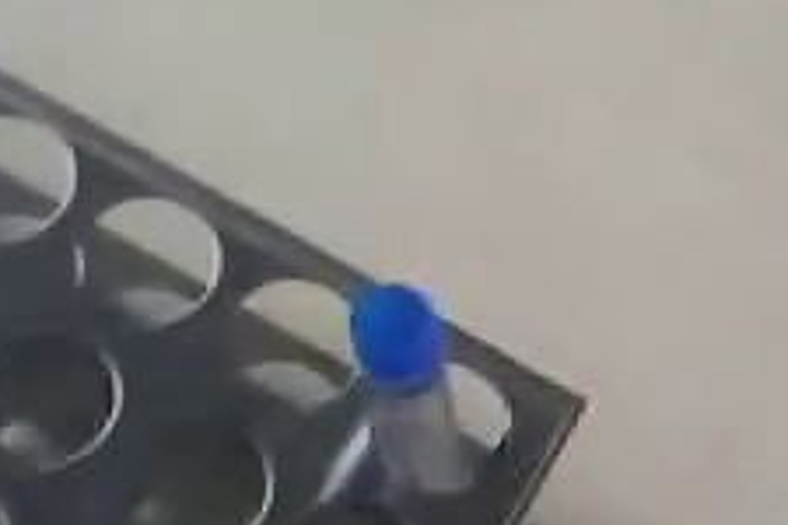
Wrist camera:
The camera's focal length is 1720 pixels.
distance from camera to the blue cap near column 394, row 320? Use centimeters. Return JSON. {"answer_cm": 23.3}
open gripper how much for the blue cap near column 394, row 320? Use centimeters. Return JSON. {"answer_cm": 1.3}
